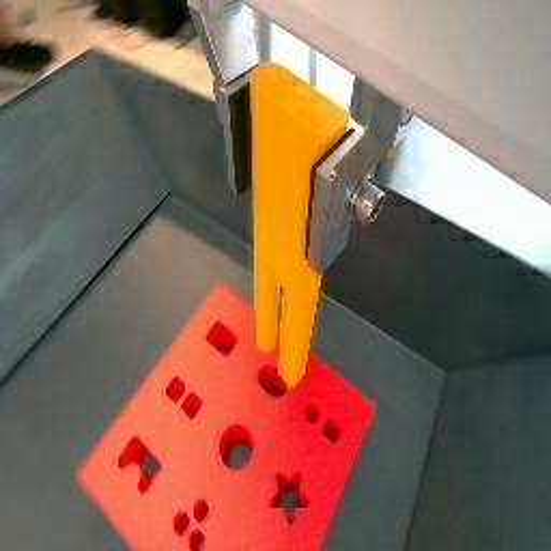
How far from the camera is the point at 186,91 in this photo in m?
0.484

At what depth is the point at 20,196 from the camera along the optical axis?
0.461 metres

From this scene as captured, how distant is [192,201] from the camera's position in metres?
0.575

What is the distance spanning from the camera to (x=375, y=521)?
37.2 cm

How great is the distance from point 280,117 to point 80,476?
1.168 feet

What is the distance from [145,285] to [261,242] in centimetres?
39.3

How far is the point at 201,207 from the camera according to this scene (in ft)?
1.878

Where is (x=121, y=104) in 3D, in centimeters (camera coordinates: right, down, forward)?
(-24.5, -21.3, 55.4)

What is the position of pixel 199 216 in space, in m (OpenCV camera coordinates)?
(-0.120, -0.076, 0.577)

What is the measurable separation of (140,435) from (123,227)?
280 mm

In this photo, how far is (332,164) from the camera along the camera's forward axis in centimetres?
10.5

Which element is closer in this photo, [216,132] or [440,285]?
[440,285]

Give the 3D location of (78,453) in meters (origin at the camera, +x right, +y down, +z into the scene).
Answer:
(-0.228, 0.160, 0.398)

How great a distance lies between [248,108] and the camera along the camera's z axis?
13.3 centimetres

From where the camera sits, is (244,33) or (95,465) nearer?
(244,33)

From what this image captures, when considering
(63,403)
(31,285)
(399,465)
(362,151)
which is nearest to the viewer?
(362,151)

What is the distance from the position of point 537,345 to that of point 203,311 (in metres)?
0.391

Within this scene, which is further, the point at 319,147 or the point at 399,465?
the point at 399,465

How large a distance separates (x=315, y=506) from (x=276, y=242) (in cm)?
26.0

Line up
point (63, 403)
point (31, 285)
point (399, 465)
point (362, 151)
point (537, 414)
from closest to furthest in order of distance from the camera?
point (362, 151) → point (537, 414) → point (399, 465) → point (63, 403) → point (31, 285)

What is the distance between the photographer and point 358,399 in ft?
1.259

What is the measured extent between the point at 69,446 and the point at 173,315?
17.4 centimetres

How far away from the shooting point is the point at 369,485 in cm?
38.9
